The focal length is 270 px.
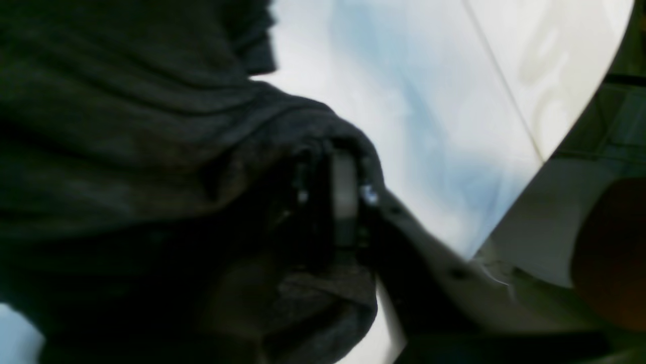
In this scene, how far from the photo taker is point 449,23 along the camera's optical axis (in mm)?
153

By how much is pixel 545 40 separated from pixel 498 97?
0.05 meters

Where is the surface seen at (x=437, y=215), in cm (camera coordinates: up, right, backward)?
(-2.1, 7.5, -18.7)

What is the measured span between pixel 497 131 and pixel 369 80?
0.11m

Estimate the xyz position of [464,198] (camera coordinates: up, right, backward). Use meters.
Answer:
(-0.010, 0.096, -0.193)

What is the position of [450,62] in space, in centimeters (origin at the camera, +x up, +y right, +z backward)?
(7.1, 7.2, -16.0)

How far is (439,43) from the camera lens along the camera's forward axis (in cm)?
15.3

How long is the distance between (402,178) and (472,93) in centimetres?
7.1

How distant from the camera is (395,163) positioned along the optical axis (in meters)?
0.16

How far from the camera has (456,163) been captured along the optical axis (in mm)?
182

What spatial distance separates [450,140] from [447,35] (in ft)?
0.20

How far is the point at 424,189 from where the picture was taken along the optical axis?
0.18 m

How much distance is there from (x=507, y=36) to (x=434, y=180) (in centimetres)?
10.2

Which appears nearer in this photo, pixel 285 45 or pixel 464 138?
pixel 285 45

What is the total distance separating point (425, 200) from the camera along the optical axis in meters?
0.18

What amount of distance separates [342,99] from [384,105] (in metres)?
0.03

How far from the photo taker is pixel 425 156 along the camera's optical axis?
6.73 inches

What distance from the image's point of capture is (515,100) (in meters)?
0.19

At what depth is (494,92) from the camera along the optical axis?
0.18m

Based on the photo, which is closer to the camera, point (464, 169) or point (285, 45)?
point (285, 45)
